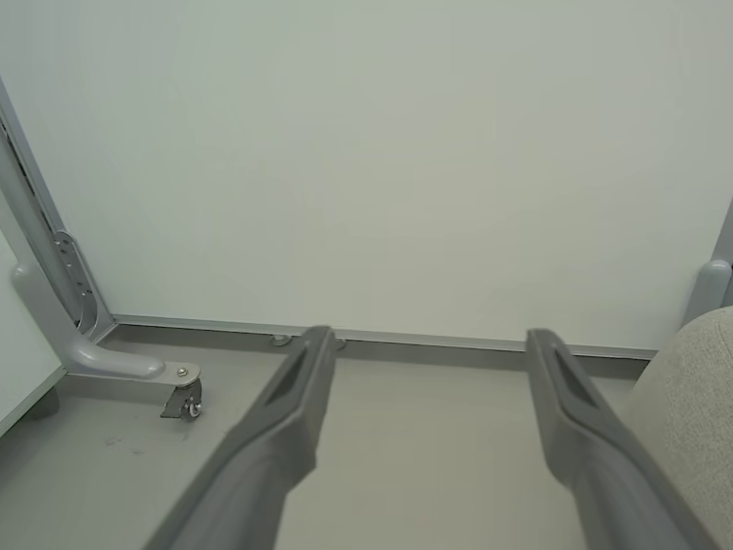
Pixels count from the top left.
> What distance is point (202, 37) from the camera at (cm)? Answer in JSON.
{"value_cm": 59.8}
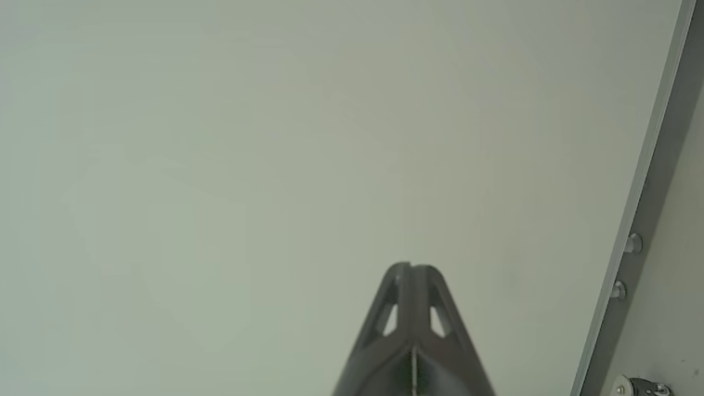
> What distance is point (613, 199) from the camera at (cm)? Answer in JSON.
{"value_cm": 66.8}
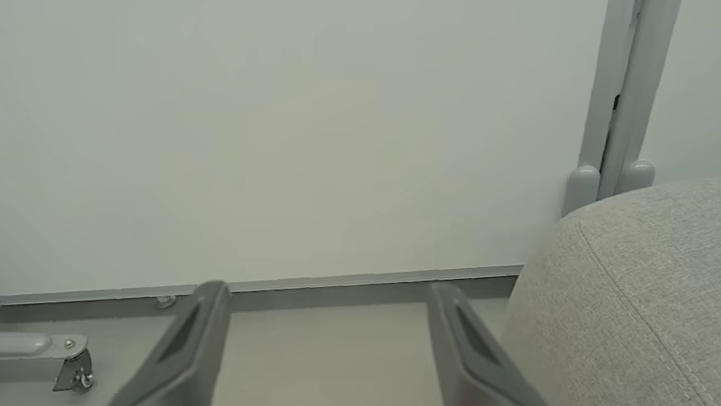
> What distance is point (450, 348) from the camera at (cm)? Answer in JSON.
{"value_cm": 9.0}
